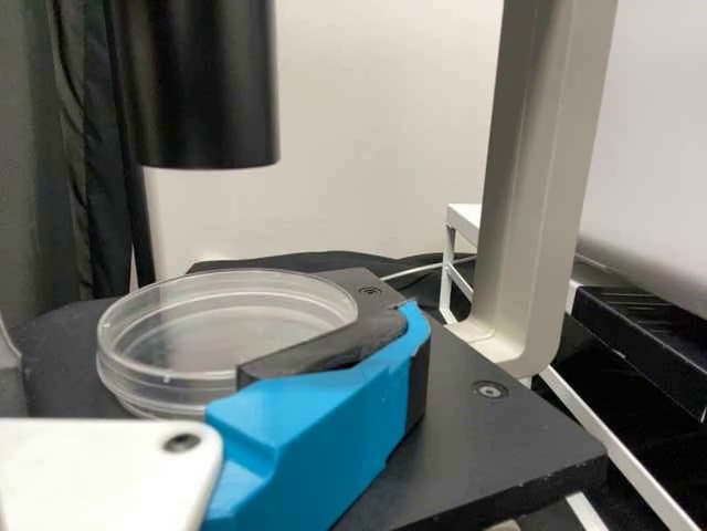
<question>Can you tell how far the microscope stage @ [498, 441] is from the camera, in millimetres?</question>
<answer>145 mm</answer>
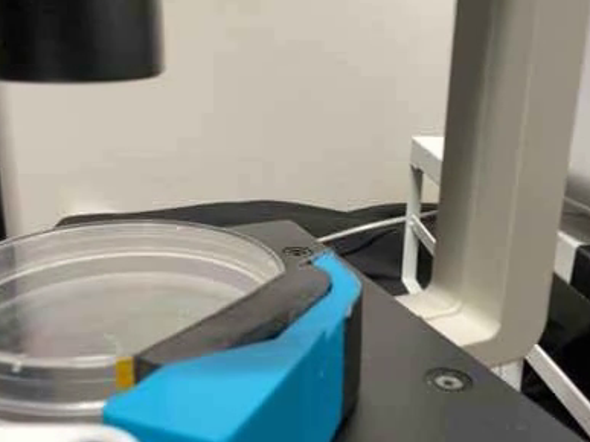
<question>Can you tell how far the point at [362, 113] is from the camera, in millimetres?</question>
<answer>1029 mm</answer>
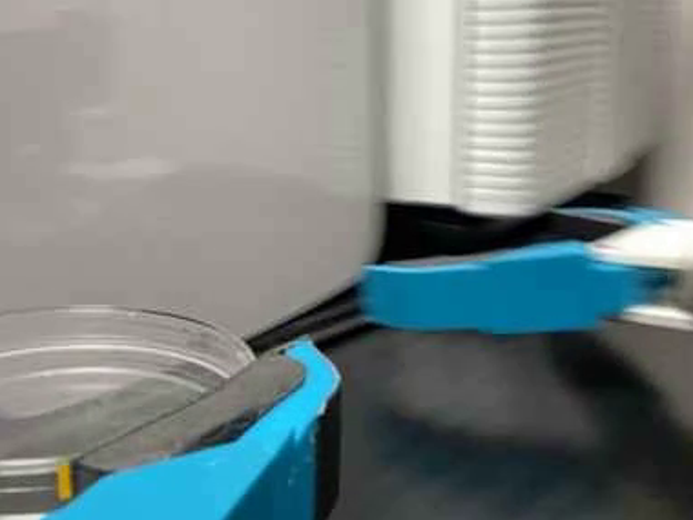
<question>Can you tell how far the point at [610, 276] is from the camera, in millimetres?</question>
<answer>287 mm</answer>
